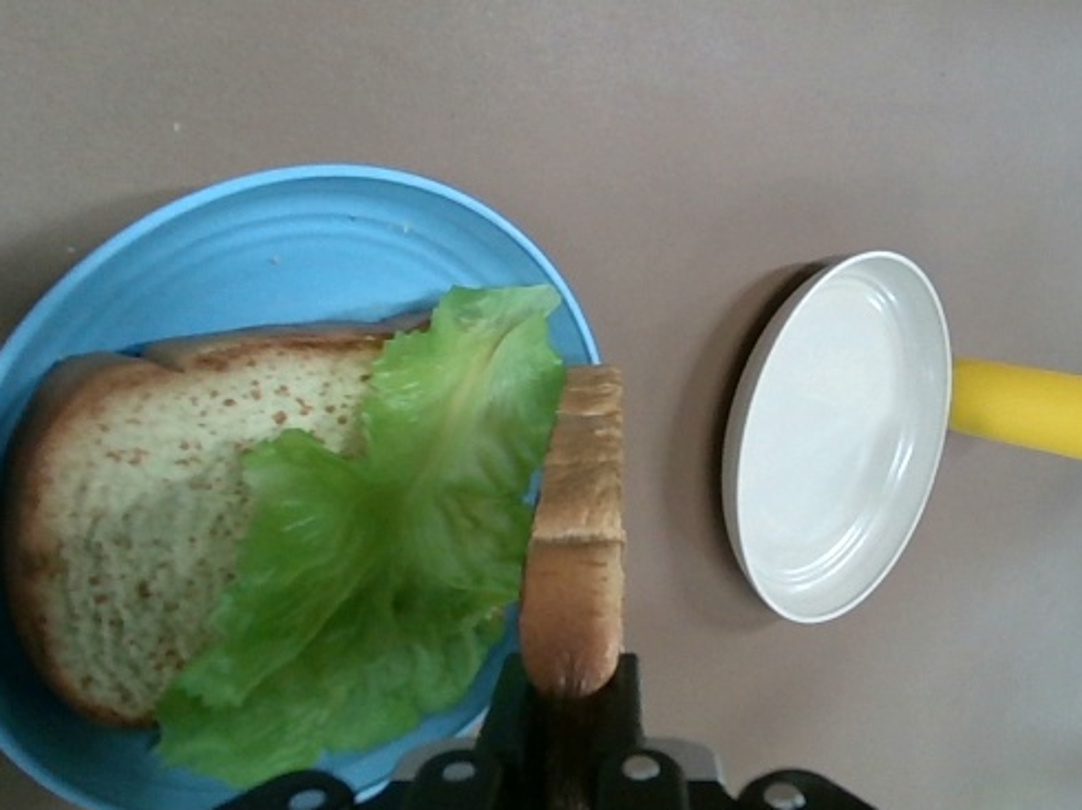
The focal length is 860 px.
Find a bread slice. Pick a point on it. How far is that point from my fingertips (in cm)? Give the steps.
Where the fingertips would meet: at (569, 703), depth ≈ 16.4 cm
Bread slice: at (126, 515), depth ≈ 21.5 cm
Ahead = object depth - fingertip depth = 21.5 - 16.4 = 5.1 cm
Right of the fingertips ≈ -11.5 cm
Down from the fingertips ≈ -2.8 cm
Total distance = √(ahead² + right² + down²) = √(5.1² + (-11.5)² + (-2.8)²) = 12.9 cm
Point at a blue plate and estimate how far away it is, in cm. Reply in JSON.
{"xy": [310, 243], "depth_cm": 25.2}
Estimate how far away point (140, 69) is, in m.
0.219
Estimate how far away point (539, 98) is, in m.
0.305
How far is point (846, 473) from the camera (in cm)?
48.9
